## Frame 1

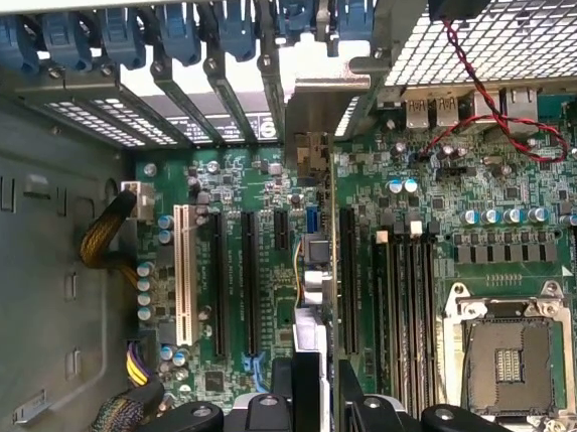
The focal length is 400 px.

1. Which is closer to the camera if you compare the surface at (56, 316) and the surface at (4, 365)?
The surface at (4, 365).
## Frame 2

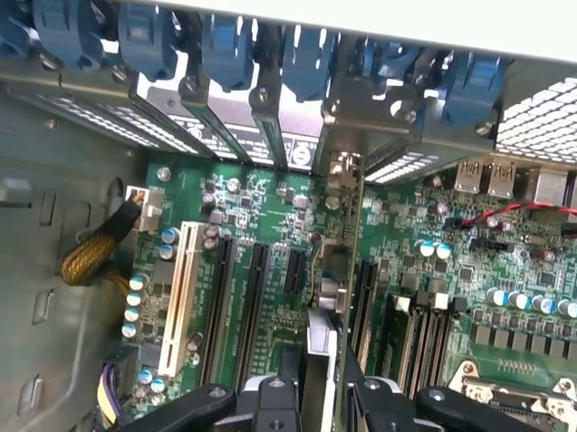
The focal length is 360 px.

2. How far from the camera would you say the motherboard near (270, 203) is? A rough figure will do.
~0.21 m.
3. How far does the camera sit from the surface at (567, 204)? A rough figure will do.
~0.18 m.
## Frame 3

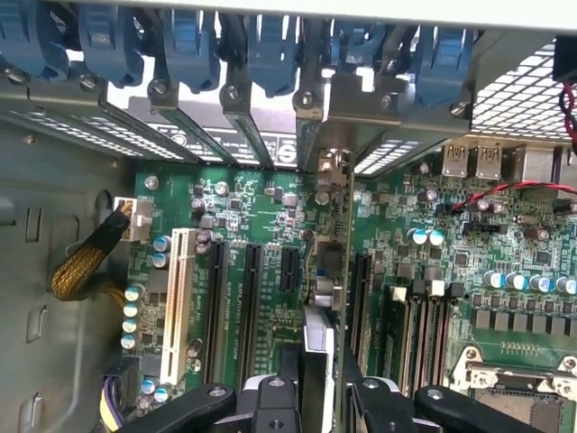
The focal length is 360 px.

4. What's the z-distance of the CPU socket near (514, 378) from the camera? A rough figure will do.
~0.20 m.
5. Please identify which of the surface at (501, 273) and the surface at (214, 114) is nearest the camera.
The surface at (214, 114).
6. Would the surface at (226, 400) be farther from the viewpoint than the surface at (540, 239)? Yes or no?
No.
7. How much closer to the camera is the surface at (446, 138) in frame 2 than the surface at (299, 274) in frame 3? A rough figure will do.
0.11 m.
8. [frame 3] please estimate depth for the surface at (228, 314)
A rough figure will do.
~0.21 m.
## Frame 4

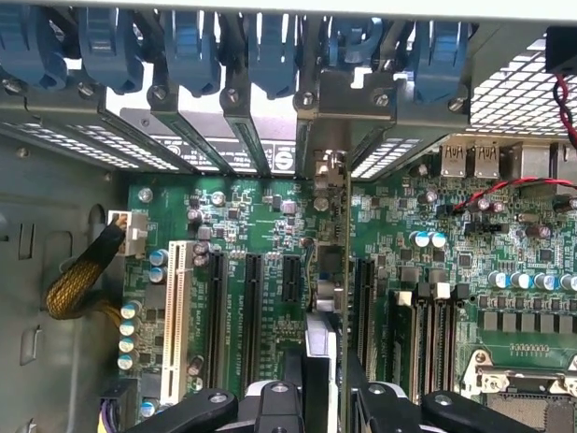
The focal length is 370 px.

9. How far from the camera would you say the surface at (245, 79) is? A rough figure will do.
~0.10 m.
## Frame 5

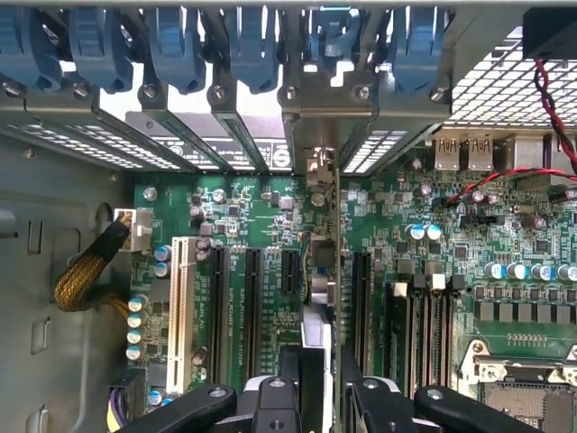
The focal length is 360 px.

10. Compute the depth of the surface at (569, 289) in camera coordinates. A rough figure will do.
~0.20 m.
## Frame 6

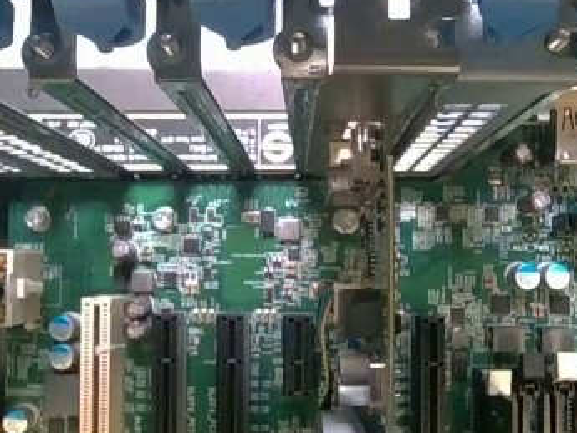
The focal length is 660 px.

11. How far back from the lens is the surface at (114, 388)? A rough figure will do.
~0.20 m.
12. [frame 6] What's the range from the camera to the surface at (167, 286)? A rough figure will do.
~0.21 m.
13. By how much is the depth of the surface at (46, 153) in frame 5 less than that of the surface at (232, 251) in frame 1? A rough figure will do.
0.10 m.
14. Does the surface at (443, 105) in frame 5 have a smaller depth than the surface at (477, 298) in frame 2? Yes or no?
Yes.
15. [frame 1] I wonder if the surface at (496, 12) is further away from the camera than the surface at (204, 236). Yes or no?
No.
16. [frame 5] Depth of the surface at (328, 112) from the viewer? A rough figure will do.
~0.10 m.
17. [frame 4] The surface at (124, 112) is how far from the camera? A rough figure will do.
~0.11 m.
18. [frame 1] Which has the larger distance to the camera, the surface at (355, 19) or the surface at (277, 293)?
The surface at (277, 293).
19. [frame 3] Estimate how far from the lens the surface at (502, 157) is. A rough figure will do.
~0.19 m.
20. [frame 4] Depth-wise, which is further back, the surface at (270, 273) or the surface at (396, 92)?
The surface at (270, 273).
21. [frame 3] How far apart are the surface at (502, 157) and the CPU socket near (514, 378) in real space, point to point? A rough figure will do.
~0.13 m.
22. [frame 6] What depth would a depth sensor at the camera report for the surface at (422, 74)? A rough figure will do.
~0.10 m.
